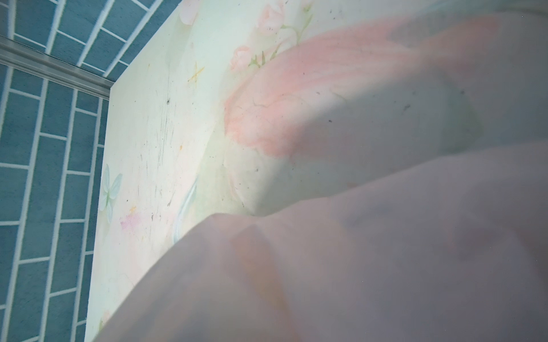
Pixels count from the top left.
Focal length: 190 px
Question: Please estimate how far the spot at pixel (x=132, y=210) lies from the spot at pixel (x=271, y=52). (in inches) A rough figure will do. Answer in JSON.
Answer: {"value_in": 11}

Question: Which is closer to where the photo was taken from, the spot at pixel (x=115, y=101) or the spot at pixel (x=271, y=52)? Answer in JSON.
Answer: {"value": "spot at pixel (x=271, y=52)"}

Question: For this image, determine the depth of the spot at pixel (x=96, y=145). (in inches) A rough figure will do. Answer in JSON.
Answer: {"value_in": 17}

